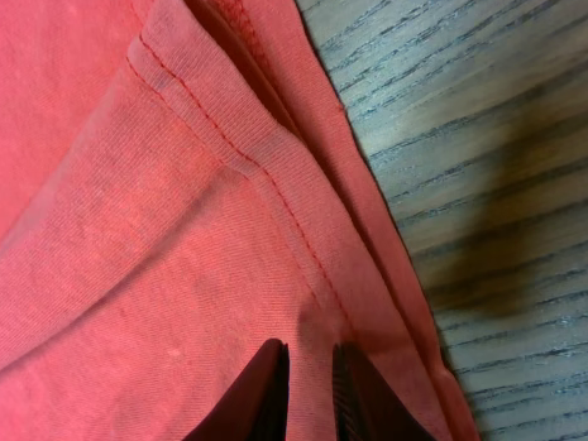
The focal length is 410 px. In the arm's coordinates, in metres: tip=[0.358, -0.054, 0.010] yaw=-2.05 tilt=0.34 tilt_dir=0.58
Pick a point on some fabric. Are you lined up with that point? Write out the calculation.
Fabric: at (153, 226)
Going straight down, the gripper lands at: (324, 330)
Offset right in the image ~ -0.048 m
Offset up in the image ~ 0.025 m
Image right, in the arm's axes = (cos(yaw), sin(yaw)) = (cos(-2.05), sin(-2.05)) = (-0.461, -0.887)
Image up, in the arm's axes = (-sin(yaw), cos(yaw)) = (0.887, -0.461)
Move = offset right * image right + offset up * image up = -0.048 * (-0.461, -0.887) + 0.025 * (0.887, -0.461) = (0.044, 0.031) m
New position = tip + move = (0.358, -0.054) + (0.044, 0.031) = (0.402, -0.023) m
Length of the move = sqrt(0.044**2 + 0.031**2) = 0.054 m
Lined up (within 0.02 m)? 0.054 >= 0.02, so no
